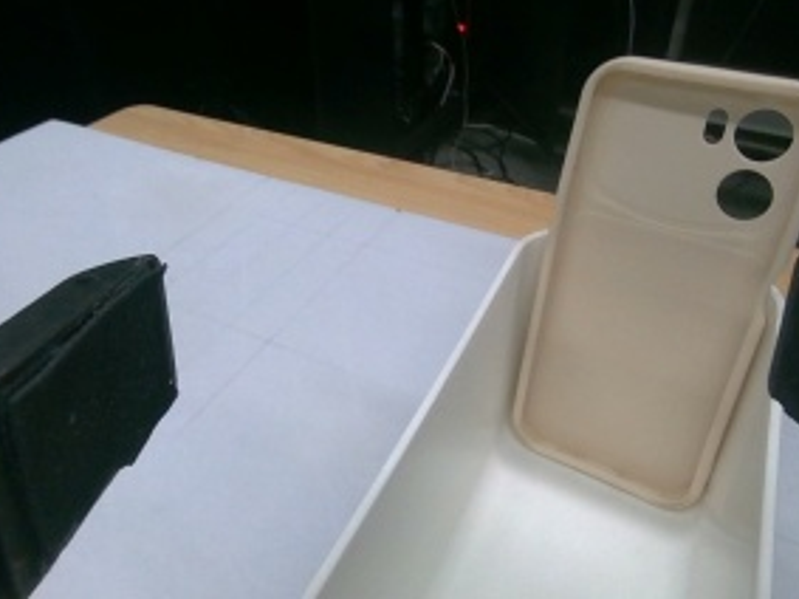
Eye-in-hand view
If the robot picked up the long white bin @ (x=484, y=521), would it need to carry it left or right to reach the beige phone case @ (x=667, y=252)?
=> right
Compared with 5 centimeters, is the beige phone case @ (x=667, y=252) wider?
=> yep
To get the beige phone case @ (x=667, y=252) onto the long white bin @ (x=484, y=521), is the required image direction down or up?
=> down
